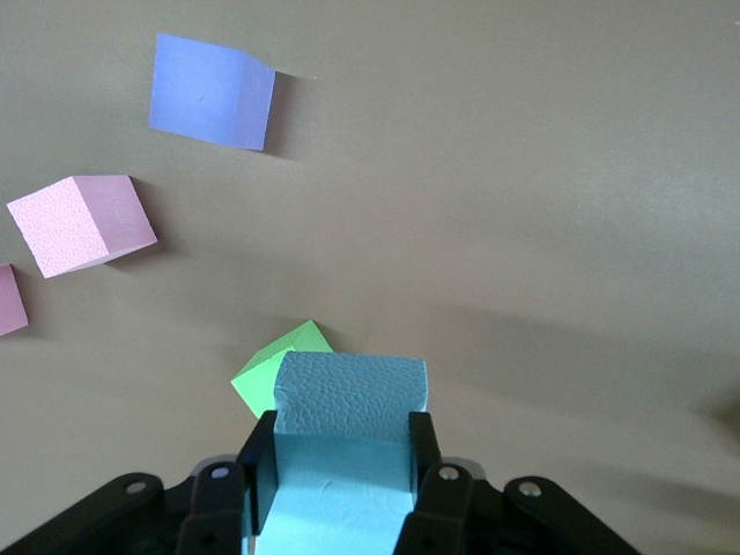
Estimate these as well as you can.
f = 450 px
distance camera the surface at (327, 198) 358 millimetres
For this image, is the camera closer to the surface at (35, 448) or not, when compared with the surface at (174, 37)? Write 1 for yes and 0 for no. 0
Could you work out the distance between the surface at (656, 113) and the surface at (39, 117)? 481 millimetres
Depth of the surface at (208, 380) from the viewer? 412 millimetres
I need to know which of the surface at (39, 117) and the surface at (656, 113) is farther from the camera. the surface at (39, 117)
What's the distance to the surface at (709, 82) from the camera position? 307 millimetres
